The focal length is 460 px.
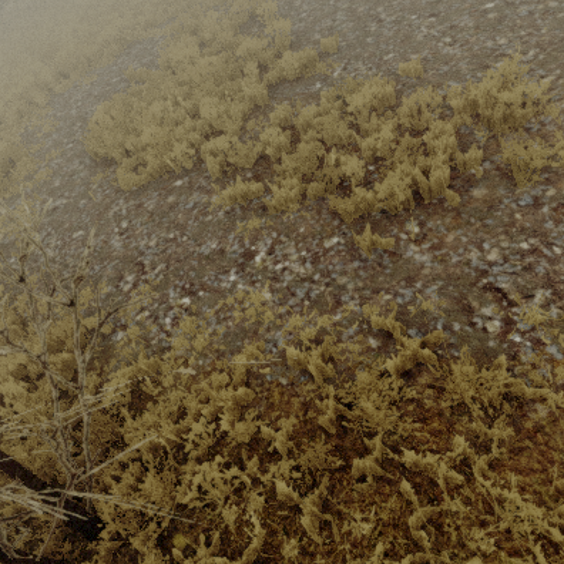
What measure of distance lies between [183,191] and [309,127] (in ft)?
8.51

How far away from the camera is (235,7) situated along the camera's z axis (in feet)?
40.8

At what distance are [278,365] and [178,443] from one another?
4.65ft

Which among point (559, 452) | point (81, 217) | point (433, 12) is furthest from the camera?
point (433, 12)

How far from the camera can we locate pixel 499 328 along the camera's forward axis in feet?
16.5

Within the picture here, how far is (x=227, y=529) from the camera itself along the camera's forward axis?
175 inches

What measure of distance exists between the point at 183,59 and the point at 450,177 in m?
7.92

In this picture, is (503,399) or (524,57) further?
(524,57)

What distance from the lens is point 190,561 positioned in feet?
13.4

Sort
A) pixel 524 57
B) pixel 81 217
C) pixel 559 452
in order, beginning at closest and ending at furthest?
pixel 559 452 → pixel 524 57 → pixel 81 217

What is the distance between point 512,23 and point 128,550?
10145mm

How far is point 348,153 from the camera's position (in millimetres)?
7543

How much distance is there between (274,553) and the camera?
4.25 meters

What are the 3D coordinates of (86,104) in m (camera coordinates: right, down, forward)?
(-5.79, -5.25, 12.50)

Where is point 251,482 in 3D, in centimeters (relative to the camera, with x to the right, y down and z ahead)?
(-33, 197, 467)

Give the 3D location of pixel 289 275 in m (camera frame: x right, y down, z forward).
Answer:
(0.07, -0.11, 6.22)

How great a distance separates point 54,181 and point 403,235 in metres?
8.09

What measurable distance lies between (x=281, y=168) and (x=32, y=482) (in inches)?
217

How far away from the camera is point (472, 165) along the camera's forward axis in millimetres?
6489

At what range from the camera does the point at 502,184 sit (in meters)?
6.23

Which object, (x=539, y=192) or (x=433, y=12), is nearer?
(x=539, y=192)

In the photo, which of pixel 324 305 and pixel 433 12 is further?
pixel 433 12

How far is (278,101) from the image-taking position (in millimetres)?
9269
